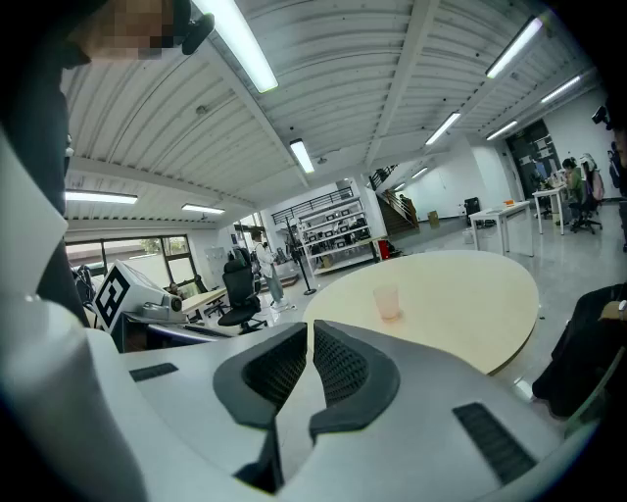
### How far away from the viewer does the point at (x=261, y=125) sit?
196.1 cm

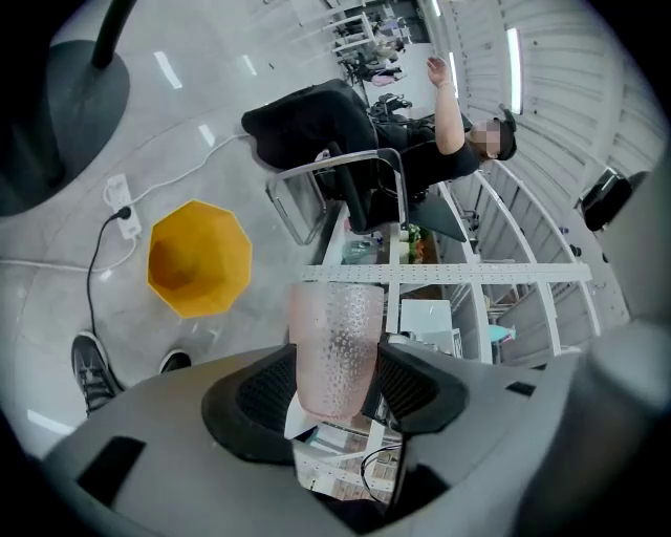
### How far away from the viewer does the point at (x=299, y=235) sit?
101.1 cm

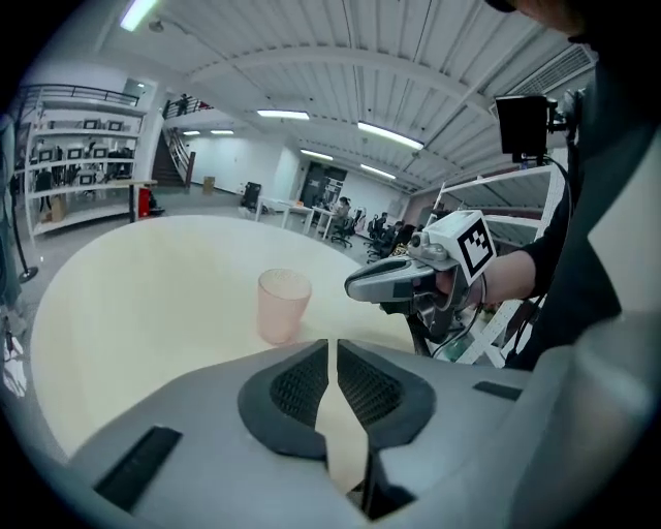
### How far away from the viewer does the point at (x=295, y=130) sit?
417.7 cm

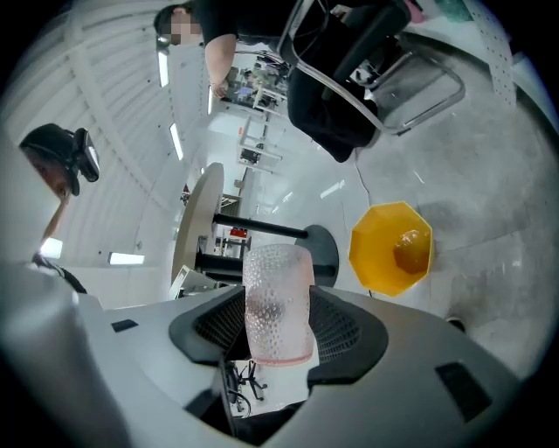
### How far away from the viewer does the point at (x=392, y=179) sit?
49.4 cm

